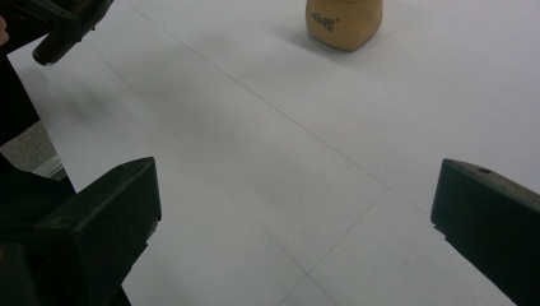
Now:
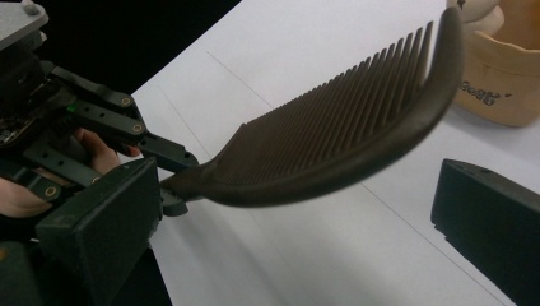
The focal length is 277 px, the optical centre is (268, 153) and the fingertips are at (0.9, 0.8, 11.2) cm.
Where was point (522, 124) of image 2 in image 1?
[353, 48]
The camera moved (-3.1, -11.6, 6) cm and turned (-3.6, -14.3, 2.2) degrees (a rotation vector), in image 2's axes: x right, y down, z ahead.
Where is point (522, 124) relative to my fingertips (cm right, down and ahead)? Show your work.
In image 1: (353, 48)
Lens distortion: small
Without the rotation = (353, 48) rotated by (3.6, 14.3, -2.2) degrees = (435, 8)
Parallax in y = 8 - 124 = -116 px
Pixels from centre = 8 - 153 = -145 px
Depth = (focal length * move down - pixels from centre * move ahead) / parallax = (277 * (-11.6) - (-145) * 6) / (-116) = (-3213.2 - (-870)) / (-116) = -2343.2 / (-116) = 20.2 cm
Right of the camera ≈ 18.7 cm
Down from the camera ≈ -2.2 cm
From the fingertips = (right, down, depth) - fingertips = (18.7, -2.2, 20.2) - (0.9, 0.8, 11.2) = (17.8, -3.0, 9.0) cm
Between the fingers? no
